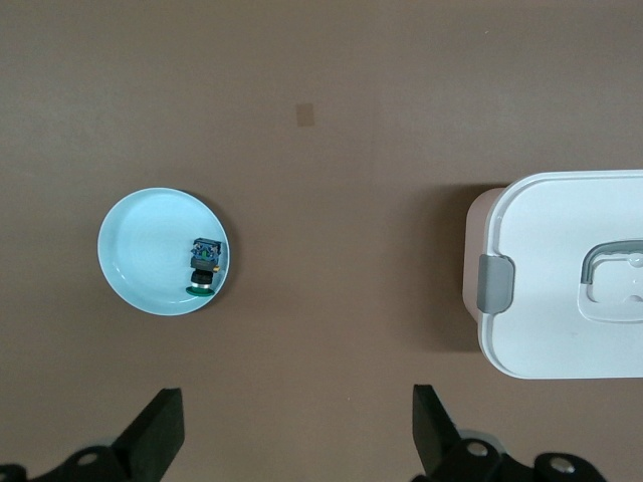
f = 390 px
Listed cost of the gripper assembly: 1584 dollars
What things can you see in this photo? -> There is a round plate with a small electronic part on it, a lidded storage box, and two dark gripper fingers.
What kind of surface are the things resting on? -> A plain brown surface
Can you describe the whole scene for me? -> The photo looks down on a plain brownish surface. A light blue plate holding a small blue and black electronic part sits on the left, and a white-lidded box with grey latch and handle is partly in view on the right. Two black gripper fingers reach in from the bottom edge.
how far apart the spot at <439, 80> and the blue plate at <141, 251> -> Just about 48.2 centimeters.
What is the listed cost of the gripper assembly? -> The listed cost of the gripper assembly is 1584 dollars.
